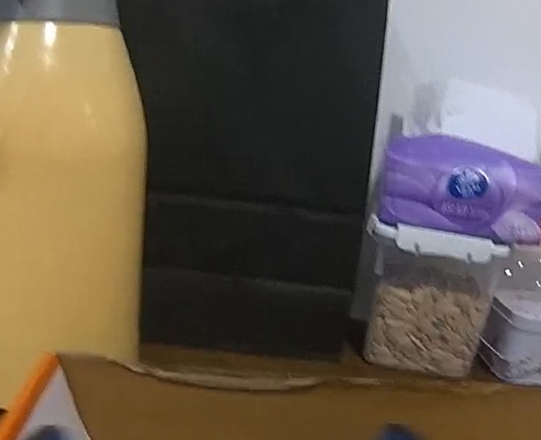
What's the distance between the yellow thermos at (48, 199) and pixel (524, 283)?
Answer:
17.9 in
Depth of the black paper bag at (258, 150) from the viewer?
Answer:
18.8 in
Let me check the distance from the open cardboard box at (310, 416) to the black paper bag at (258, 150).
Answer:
9.0 in
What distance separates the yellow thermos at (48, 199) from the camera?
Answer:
13.4 in
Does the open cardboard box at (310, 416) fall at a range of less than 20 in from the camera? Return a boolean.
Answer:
True
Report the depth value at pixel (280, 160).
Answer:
18.9 in
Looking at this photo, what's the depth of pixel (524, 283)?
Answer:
22.3 in
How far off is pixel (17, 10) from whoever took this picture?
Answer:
13.0 in
